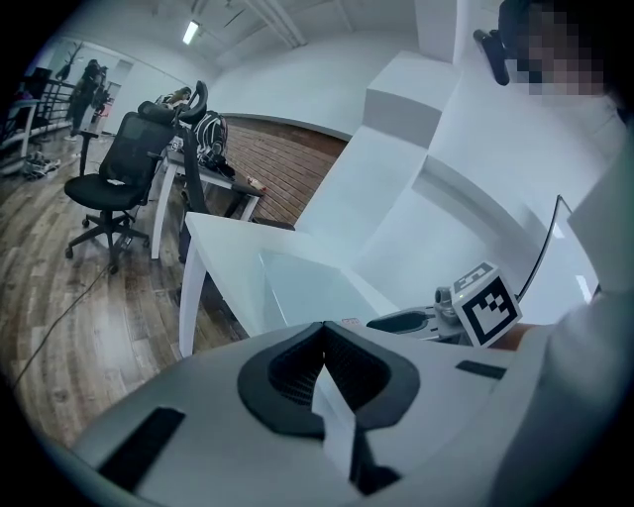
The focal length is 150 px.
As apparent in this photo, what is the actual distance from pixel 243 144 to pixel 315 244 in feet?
5.648

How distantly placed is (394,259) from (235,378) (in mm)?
899

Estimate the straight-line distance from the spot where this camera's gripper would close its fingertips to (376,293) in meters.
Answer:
0.621

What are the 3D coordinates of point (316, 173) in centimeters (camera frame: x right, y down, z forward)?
(-2.1, -58.0, 105.0)

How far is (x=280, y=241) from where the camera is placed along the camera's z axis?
0.498 m

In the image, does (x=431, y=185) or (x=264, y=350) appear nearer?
(x=264, y=350)

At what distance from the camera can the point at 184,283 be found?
1.158 feet

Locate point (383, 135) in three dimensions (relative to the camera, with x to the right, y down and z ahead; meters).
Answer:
(0.348, -0.628, 0.655)

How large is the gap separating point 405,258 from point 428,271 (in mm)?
150

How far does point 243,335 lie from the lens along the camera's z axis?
82.1cm

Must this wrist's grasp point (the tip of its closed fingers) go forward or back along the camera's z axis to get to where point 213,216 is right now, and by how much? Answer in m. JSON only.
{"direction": "forward", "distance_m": 0.229}

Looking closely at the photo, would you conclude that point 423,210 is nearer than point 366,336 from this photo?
No

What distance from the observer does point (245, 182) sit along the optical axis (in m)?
1.149

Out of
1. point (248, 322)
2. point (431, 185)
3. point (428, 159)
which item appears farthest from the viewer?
point (431, 185)

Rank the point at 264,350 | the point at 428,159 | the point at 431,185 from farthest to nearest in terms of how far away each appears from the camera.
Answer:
the point at 431,185, the point at 428,159, the point at 264,350

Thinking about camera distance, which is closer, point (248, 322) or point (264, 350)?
point (264, 350)

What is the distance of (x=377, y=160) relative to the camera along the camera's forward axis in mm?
677

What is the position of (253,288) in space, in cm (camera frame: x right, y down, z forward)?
(-11.4, 6.5, 24.3)

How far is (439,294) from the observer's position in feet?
0.543

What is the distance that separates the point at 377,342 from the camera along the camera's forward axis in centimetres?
7.1

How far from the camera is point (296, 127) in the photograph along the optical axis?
1.132 m

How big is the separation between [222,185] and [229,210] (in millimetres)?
199

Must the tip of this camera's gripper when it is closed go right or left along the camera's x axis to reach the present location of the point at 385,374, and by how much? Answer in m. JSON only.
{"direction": "right", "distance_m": 0.020}

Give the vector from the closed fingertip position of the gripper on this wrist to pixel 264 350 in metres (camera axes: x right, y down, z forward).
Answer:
(-0.035, -0.004, -0.045)

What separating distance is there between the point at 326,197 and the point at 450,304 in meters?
0.758

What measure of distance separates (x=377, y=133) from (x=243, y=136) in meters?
1.713

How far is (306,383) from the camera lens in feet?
0.256
